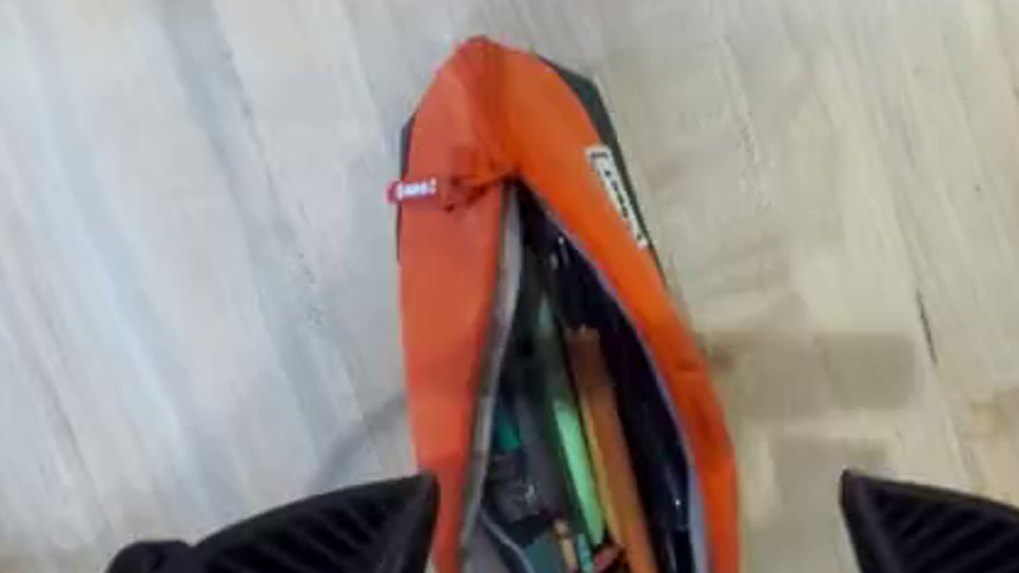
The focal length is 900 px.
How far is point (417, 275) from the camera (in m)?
0.295
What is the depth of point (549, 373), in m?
0.322
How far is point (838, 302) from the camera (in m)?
0.360
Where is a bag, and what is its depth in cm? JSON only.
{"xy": [571, 437], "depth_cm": 32.5}
